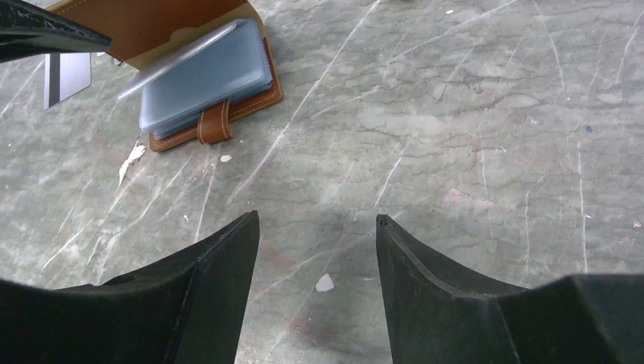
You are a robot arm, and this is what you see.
### Teleop check — nudging the hand 31 centimeters forward, would it still be short of the brown leather card holder seen at [150, 26]? (Y/N)
N

### How far must the arm move sideways so the gripper is aligned with the brown leather card holder seen at [150, 26], in cm?
11.0 centimeters left

